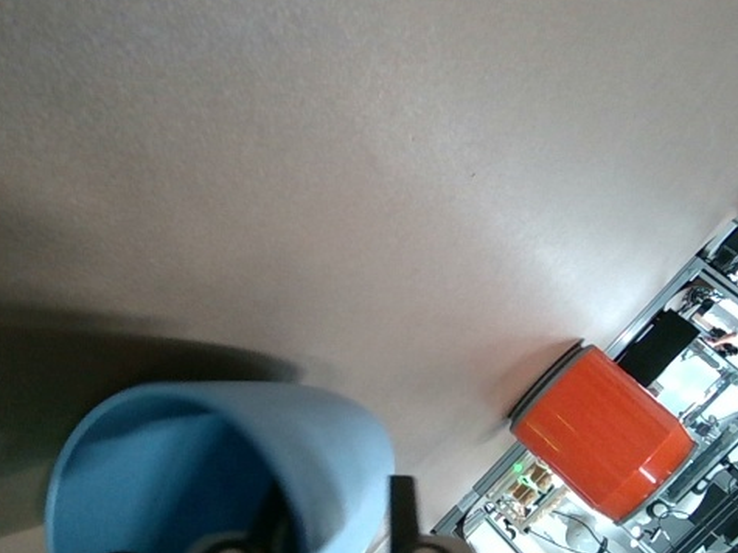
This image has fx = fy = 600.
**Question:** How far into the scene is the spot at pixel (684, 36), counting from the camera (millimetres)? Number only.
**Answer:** 295

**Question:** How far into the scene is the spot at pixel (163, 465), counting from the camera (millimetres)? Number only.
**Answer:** 189

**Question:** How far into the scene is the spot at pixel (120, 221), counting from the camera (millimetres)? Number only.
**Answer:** 127

